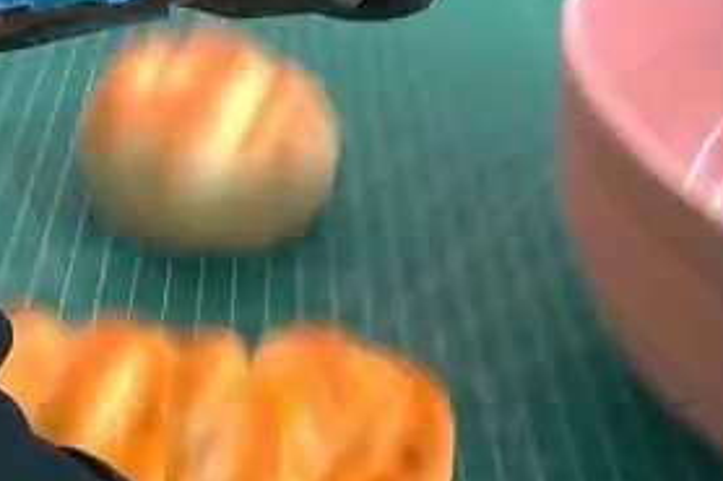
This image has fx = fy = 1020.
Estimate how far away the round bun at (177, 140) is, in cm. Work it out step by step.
Real size ≈ 7.8 cm
Endpoints: (79, 140), (339, 140)
Apparent size = 339 - 79 = 260 px
Depth = focal length * real size / apparent size = 1020 * 7.8 / 260 = 30.6 cm
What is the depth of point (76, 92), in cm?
37.3
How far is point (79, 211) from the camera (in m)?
0.318
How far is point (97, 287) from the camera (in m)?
0.292
